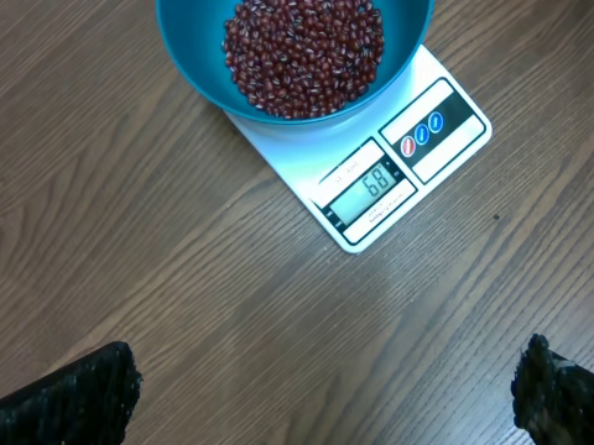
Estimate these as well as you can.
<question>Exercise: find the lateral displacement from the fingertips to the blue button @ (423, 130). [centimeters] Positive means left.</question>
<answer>-7.1</answer>
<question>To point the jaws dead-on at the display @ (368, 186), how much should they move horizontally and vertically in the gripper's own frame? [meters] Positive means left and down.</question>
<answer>[-0.027, 0.039]</answer>
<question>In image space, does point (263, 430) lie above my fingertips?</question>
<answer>no</answer>
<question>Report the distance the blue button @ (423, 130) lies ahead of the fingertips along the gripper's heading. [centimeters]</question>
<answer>24.3</answer>
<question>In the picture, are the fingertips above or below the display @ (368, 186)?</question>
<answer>below</answer>
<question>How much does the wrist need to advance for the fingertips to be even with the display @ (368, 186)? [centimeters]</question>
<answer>22.3</answer>
